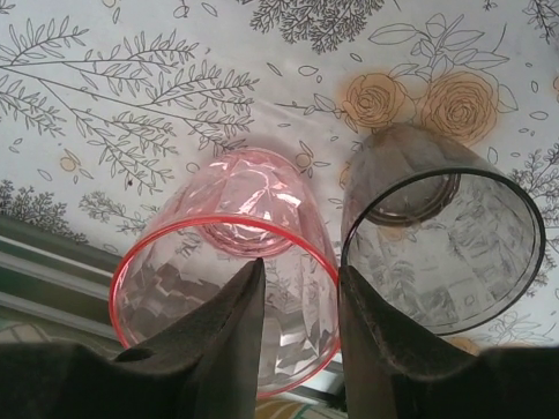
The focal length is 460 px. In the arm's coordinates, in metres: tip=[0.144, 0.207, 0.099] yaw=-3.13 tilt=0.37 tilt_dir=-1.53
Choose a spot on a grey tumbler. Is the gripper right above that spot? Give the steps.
Grey tumbler: at (444, 239)
Going straight down, the gripper lands at: (305, 170)
Gap right in the image ≈ 0.070 m
Gap up in the image ≈ -0.031 m
Image right, in the arm's axes = (cos(yaw), sin(yaw)) = (cos(-3.13), sin(-3.13)) = (-1.000, -0.012)
Image up, in the arm's axes = (-sin(yaw), cos(yaw)) = (0.012, -1.000)
Move = gap right × image right + gap up × image up = 0.070 × (-1.000, -0.012) + (-0.031) × (0.012, -1.000) = (-0.070, 0.030) m
Goal = tip + move = (0.144, 0.207) + (-0.070, 0.030) = (0.074, 0.237) m
Distance to move = √((-0.070)² + 0.030²) = 0.076 m
Lined up (within 0.02 m)? 0.076 ≥ 0.02, so no
